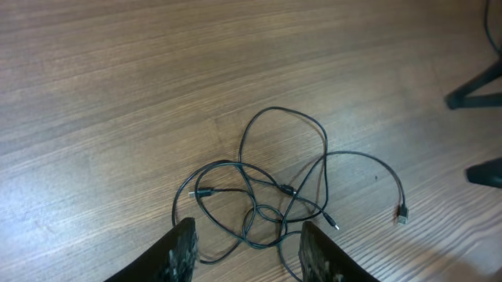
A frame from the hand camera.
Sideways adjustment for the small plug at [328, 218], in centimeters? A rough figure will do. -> right 11
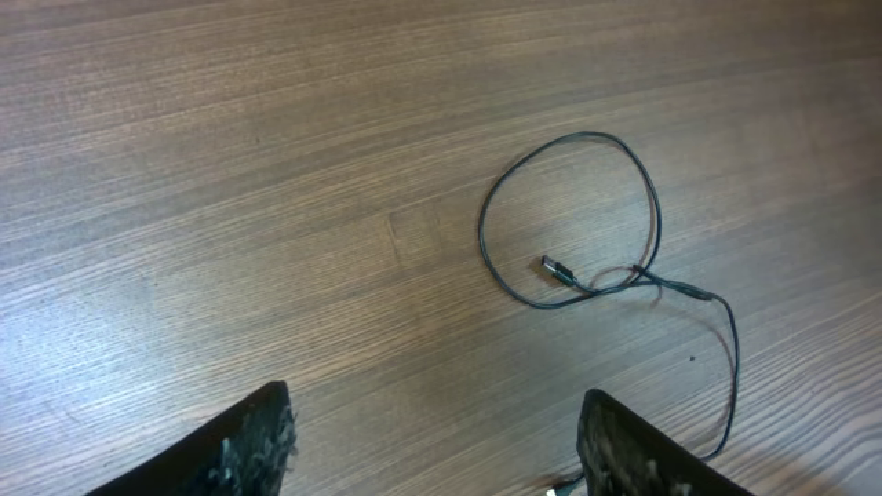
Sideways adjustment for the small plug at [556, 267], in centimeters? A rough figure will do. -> right 9
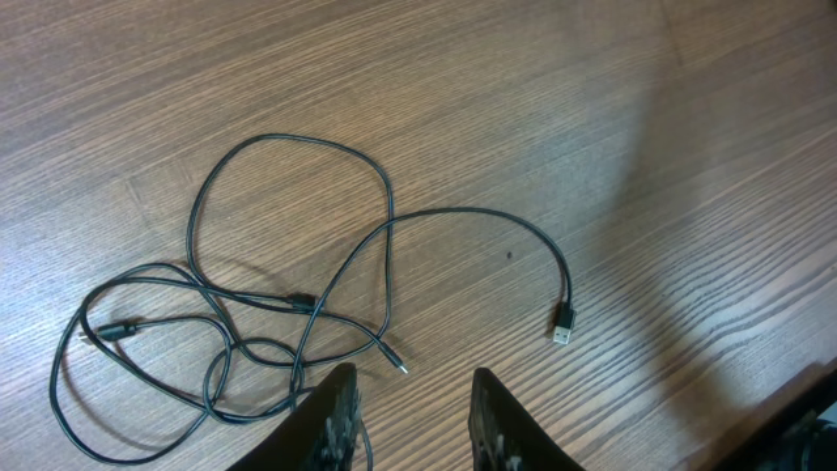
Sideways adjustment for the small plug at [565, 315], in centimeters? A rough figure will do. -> right 12
